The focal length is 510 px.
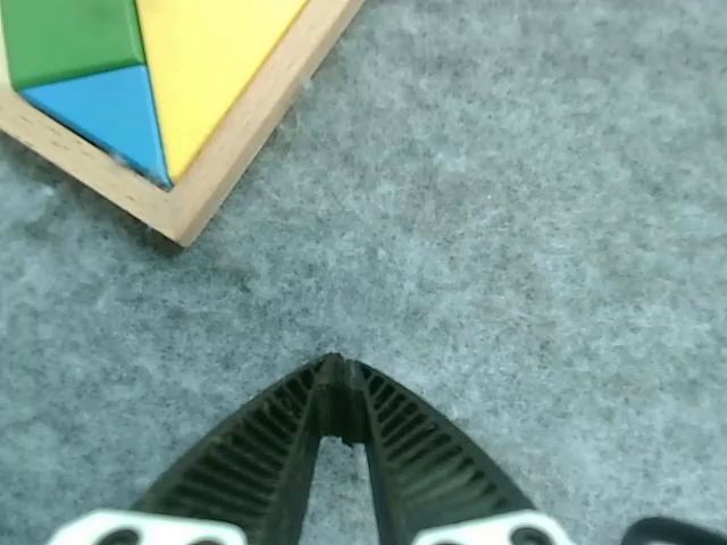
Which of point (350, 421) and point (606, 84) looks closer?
point (350, 421)

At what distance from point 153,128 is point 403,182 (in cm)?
6.7

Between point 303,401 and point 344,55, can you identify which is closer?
point 303,401

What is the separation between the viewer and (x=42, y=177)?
0.454ft

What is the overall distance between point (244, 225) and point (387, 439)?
7.2 centimetres

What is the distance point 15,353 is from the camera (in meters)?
0.13

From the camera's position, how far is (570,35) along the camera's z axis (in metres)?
0.15

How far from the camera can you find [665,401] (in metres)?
0.14

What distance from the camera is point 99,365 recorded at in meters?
0.13

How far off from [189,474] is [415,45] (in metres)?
0.12

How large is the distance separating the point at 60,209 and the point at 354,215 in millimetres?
78

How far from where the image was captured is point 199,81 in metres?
0.14

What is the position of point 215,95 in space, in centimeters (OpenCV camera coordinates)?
(-4.3, -4.7, 13.5)

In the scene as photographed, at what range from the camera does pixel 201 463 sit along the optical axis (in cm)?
8.9

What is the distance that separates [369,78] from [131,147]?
0.219 feet

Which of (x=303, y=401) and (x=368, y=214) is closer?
(x=303, y=401)

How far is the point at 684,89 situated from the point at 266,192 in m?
0.13

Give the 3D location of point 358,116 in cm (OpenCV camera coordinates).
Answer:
(-0.5, -4.4, 14.5)

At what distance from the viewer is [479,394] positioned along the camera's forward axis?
136 mm

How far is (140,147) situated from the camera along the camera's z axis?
0.429 feet

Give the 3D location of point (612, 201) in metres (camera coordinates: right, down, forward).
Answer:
(0.067, -0.020, 0.146)
